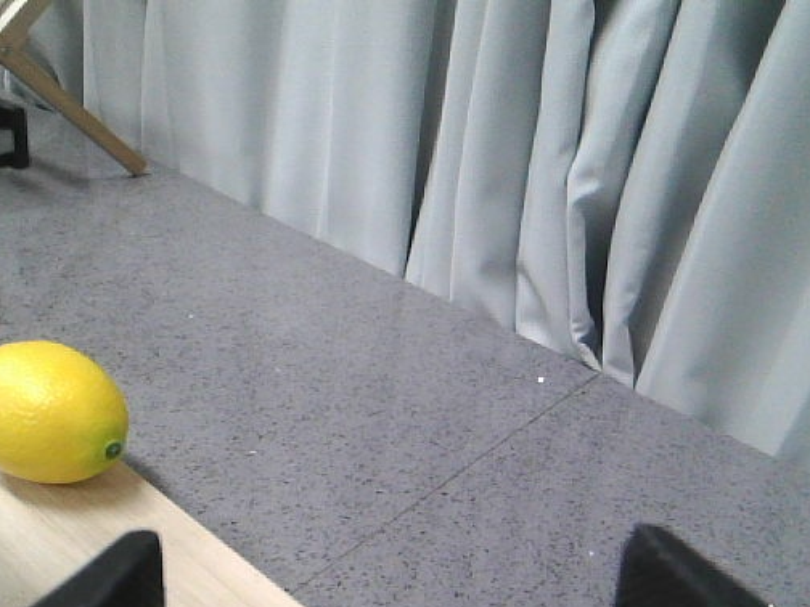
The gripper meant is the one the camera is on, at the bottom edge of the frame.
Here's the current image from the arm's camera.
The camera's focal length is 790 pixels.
> What's the approach-axis offset to the lemon from the fingertips in cm?
Still 22.7 cm.
> Give the horizontal offset in the image from the fingertips to the lemon. Use cm.
Just about 15.8 cm left.
